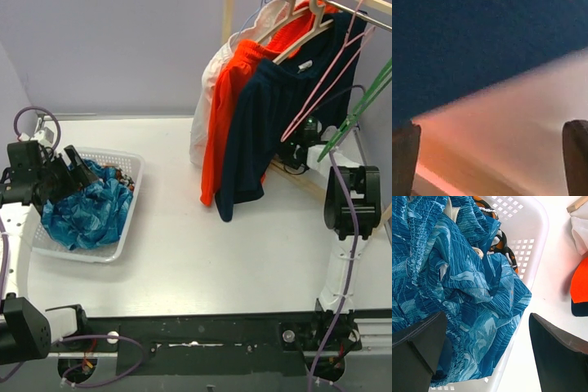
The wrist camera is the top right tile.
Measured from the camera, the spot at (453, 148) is 0.173 metres away.
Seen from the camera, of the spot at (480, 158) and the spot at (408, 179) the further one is the spot at (480, 158).
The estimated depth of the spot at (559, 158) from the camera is 0.158 metres.
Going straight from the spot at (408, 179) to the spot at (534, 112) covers 0.051 metres.
